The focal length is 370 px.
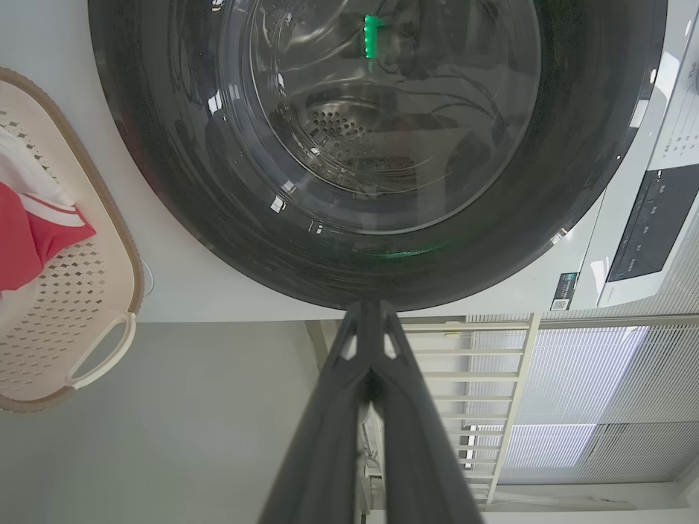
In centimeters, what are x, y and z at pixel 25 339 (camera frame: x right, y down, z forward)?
(-36.8, 8.9, 41.8)

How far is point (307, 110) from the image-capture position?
40.2cm

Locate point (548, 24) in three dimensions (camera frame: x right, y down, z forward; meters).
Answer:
(0.167, -0.200, 0.283)

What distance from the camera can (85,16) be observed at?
1.069ft

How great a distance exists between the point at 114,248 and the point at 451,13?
0.471 meters

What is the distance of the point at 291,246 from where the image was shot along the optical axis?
0.422 metres

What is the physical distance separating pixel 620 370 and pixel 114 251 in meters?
1.992

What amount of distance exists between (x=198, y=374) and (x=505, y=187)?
0.795 m

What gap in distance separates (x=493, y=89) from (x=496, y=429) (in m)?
1.931

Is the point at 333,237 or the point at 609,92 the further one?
the point at 333,237

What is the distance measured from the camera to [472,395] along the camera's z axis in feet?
5.772

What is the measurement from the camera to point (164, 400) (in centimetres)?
74.0

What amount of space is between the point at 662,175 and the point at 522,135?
0.548ft

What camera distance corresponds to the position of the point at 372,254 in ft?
1.383

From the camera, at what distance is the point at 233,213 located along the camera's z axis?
398 millimetres

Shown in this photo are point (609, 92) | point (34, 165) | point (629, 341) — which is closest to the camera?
point (609, 92)

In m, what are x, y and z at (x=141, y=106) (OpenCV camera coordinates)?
(-0.194, -0.145, 0.336)

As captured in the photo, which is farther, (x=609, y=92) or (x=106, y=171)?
(x=106, y=171)

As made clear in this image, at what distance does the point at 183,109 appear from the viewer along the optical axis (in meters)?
0.343

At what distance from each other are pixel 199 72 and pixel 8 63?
20.6cm

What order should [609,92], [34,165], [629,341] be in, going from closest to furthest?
[609,92]
[34,165]
[629,341]

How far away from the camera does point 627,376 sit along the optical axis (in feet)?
5.309
